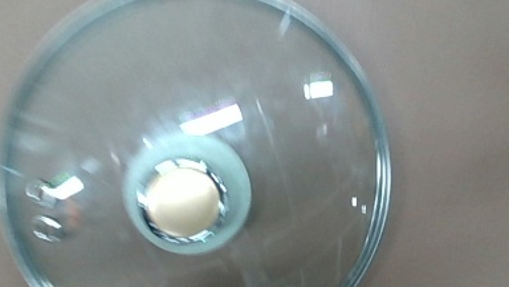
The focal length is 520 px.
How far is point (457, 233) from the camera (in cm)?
32.4
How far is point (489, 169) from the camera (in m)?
0.319
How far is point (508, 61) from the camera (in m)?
0.312
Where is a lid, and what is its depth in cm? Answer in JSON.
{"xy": [192, 162], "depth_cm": 26.4}
